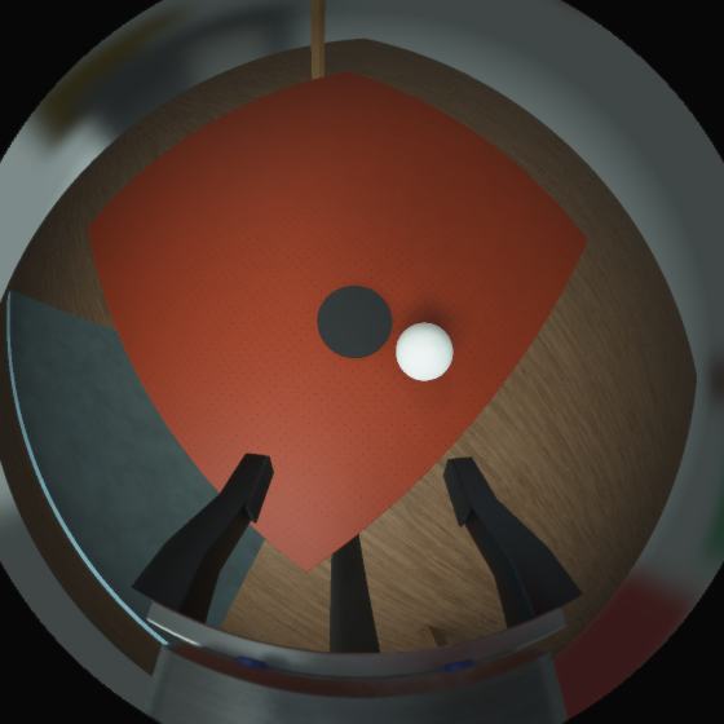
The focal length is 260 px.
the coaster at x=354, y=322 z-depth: 294 millimetres
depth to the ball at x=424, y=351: 239 millimetres
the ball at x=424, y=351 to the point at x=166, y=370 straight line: 318 millimetres
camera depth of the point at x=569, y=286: 1401 millimetres
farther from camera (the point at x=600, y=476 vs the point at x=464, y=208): The point at x=600, y=476
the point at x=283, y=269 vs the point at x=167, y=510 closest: The point at x=283, y=269
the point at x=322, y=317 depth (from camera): 291 millimetres
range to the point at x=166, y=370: 269 millimetres
